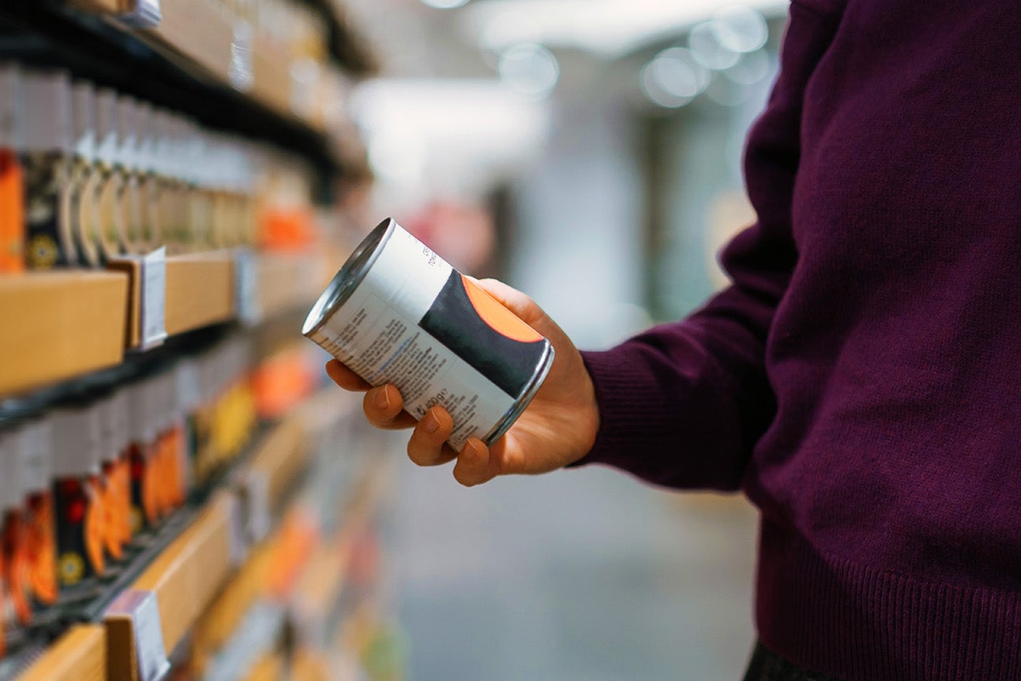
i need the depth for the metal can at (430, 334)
61.5 cm
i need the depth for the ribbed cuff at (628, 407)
74.3 cm
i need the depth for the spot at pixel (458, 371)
62.3 cm
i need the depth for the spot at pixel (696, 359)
77.9 cm
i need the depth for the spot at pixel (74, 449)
74.3 cm
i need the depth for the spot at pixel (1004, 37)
64.2 cm
